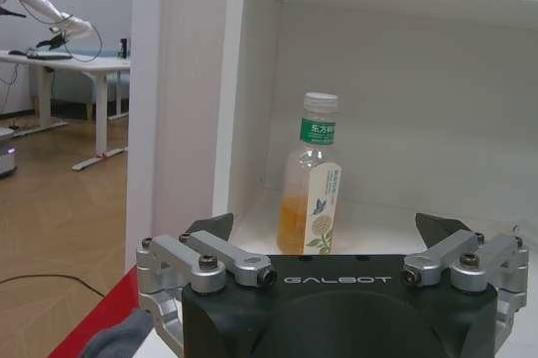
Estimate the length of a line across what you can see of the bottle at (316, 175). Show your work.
Physical size ≈ 6.5 cm
Endpoints: (285, 171), (339, 178)
Size in pixels = √((339 − 285)² + (178 − 171)²) = 54 px
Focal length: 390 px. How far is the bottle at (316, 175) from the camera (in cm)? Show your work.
Distance = focal length × physical size ÷ size in pixels = 390 × 6.5 ÷ 54 = 46.9 cm
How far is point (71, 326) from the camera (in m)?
1.315
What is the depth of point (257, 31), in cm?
50.4
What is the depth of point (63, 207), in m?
2.170
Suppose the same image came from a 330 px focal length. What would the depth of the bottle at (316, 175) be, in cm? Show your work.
Distance = focal length × physical size ÷ size in pixels = 330 × 6.5 ÷ 54 = 39.7 cm
